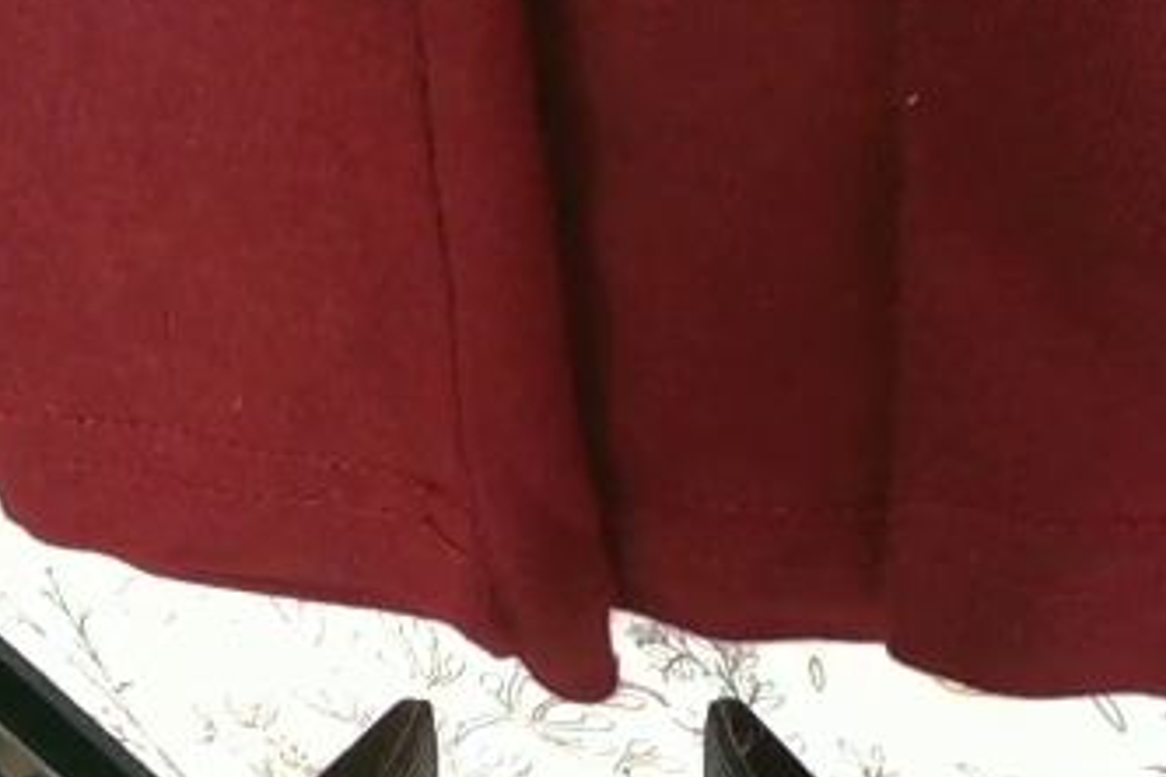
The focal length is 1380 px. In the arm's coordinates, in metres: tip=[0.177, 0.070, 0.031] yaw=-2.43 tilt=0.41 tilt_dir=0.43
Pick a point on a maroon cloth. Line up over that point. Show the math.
Maroon cloth: pixel (1034, 194)
Going straight down, the gripper lands at: (602, 662)
Offset right in the image ≈ 0.034 m
Offset up in the image ≈ 0.062 m
Image right, in the arm's axes = (cos(yaw), sin(yaw)) = (cos(-2.43), sin(-2.43)) = (-0.757, -0.653)
Image up, in the arm's axes = (-sin(yaw), cos(yaw)) = (0.653, -0.757)
Move = offset right · image right + offset up · image up = 0.034 · (-0.757, -0.653) + 0.062 · (0.653, -0.757) = (0.015, -0.069) m
Goal = tip + move = (0.177, 0.070) + (0.015, -0.069) = (0.192, 0.001) m
Length of the move = √(0.015² + (-0.069)²) = 0.071 m
Lined up already (within 0.02 m)? 0.071 ≥ 0.02, so no
